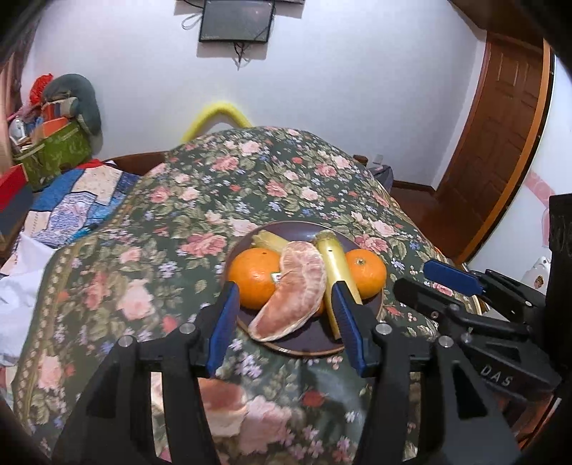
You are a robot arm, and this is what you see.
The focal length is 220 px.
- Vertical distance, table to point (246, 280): 4.3 cm
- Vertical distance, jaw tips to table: 10.1 cm
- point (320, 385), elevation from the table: 0.0 cm
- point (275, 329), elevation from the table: 2.5 cm
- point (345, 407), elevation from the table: 0.0 cm
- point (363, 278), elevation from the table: 4.7 cm
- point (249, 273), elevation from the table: 4.7 cm
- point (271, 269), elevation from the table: 5.1 cm
